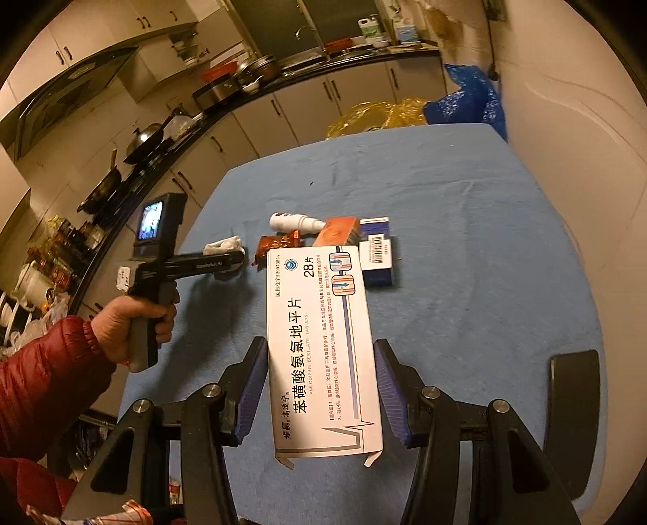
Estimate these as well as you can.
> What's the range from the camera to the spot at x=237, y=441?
2.4 inches from the camera.
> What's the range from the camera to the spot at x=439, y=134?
16.3 inches from the camera.
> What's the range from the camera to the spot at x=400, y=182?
14.4 inches from the camera.
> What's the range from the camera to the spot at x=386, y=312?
10.1 inches from the camera.
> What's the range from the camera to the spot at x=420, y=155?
15.4 inches from the camera.
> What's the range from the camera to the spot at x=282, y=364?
4.4 inches from the camera.
